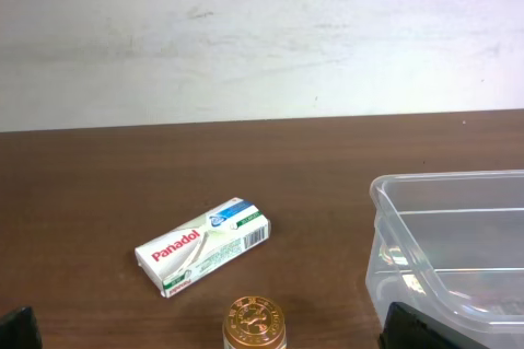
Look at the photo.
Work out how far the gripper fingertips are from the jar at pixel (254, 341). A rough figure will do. About 0.14 metres from the jar at pixel (254, 341).
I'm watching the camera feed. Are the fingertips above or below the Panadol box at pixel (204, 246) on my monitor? The fingertips appear below the Panadol box at pixel (204, 246) in the image.
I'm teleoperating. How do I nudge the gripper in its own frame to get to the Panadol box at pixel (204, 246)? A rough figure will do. Move the gripper 0.01 metres left, 0.11 metres down and 0.20 metres forward.
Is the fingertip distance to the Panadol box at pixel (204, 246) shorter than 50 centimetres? Yes.
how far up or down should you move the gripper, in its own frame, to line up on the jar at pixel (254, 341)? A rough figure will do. For the arm to point straight at the jar at pixel (254, 341), its up/down shift in the gripper frame is 0.10 metres down.
